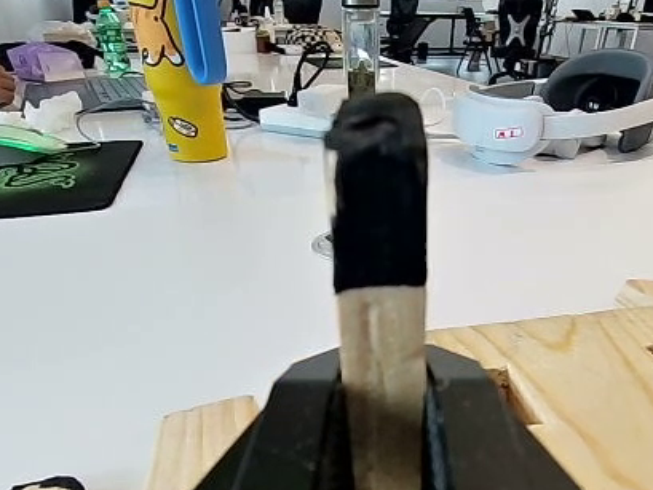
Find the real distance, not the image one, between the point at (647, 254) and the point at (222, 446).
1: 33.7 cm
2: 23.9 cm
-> 1
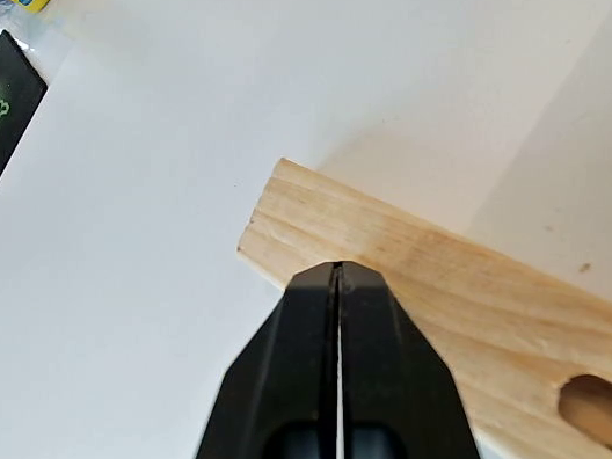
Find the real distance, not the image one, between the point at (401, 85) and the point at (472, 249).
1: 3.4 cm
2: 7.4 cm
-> 2
